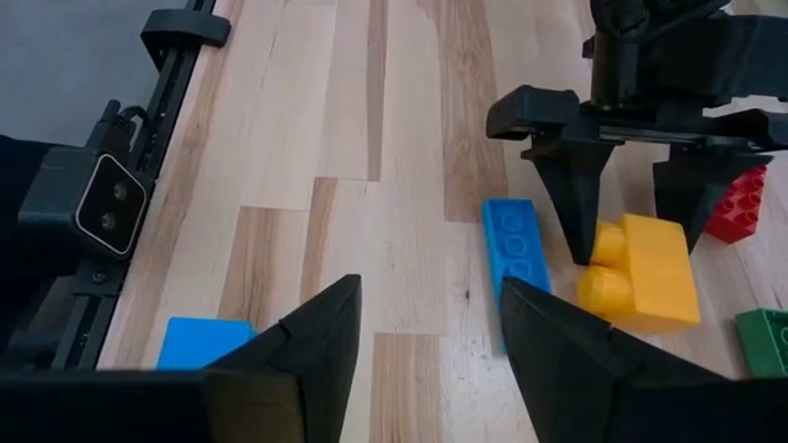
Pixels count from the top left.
If the two vertical halves of the frame changed places, would the red block at pixel column 731, row 225 be found to the right of the centre line?
no
Would it be wrong to say the yellow block at pixel column 635, row 288 is in the right half of the picture?
no
In a 180-degree rotated copy of this photo, is the gripper to the left of the blue block at pixel column 515, row 254?
no
Suppose wrapping paper unrolled sideways across the frame reached the yellow block at pixel column 635, row 288 first and the blue block at pixel column 515, row 254 second. Which edge, right or left, did it start at?
right
